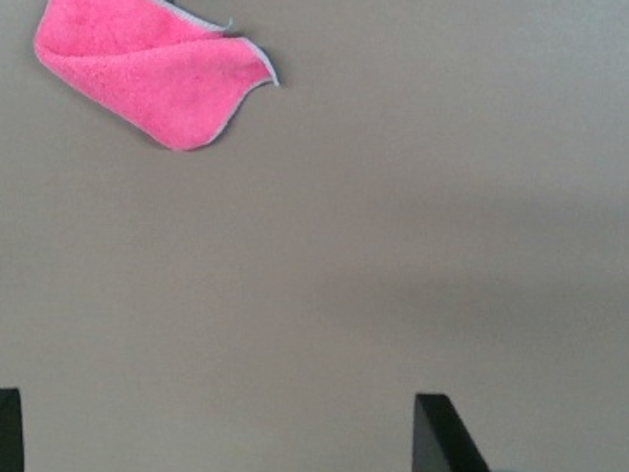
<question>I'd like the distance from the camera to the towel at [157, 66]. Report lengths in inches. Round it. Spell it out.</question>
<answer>twenty inches</answer>
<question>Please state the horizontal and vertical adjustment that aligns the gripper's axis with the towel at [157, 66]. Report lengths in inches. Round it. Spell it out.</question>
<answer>left three inches and up four inches</answer>
